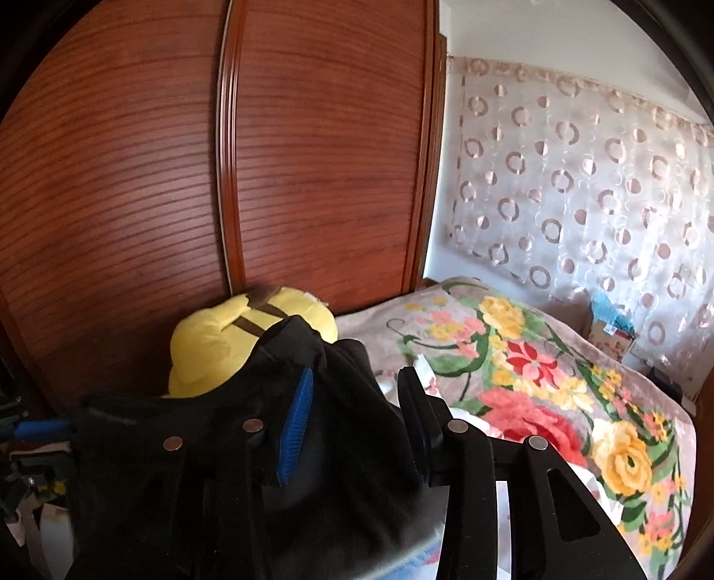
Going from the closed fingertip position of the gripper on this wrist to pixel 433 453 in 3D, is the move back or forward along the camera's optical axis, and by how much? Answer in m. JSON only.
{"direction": "back", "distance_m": 0.061}

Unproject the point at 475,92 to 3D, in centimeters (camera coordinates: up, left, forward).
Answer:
(144.0, -80.9, 131.8)

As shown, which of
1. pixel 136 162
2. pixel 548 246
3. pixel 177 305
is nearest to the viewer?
pixel 136 162

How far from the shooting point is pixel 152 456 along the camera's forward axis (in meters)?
0.05

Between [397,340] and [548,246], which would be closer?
[397,340]

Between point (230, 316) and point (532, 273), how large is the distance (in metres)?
1.70

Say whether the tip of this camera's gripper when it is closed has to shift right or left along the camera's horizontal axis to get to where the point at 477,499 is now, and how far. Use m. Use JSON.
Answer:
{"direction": "right", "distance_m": 0.026}

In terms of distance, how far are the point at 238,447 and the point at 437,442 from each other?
0.182ft

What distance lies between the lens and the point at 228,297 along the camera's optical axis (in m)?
0.79

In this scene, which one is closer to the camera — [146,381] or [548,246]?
[146,381]

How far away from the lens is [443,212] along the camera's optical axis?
1919mm

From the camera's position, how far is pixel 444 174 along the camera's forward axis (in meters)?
1.79

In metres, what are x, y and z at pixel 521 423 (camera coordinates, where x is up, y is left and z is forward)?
(-0.295, -0.419, 0.561)

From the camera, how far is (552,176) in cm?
118.5

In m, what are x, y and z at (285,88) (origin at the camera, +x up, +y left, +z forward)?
(0.591, 0.188, 0.563)

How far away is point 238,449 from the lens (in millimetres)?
63

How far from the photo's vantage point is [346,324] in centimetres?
79.2

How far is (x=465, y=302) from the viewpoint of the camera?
3.250ft

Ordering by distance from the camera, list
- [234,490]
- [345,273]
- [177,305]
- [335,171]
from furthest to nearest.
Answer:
[345,273] > [335,171] > [177,305] > [234,490]

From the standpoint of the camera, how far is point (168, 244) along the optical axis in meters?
0.60

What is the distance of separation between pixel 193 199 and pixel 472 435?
2.507 ft

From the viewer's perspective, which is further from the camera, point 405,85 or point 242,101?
point 405,85

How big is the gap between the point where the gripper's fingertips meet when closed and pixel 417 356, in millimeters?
620

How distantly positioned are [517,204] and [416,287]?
2.901ft

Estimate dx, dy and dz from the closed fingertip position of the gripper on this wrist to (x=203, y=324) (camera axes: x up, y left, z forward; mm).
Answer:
(2, 292, 348)

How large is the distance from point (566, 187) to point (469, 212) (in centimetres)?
73.7

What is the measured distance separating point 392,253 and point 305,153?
21.80 inches
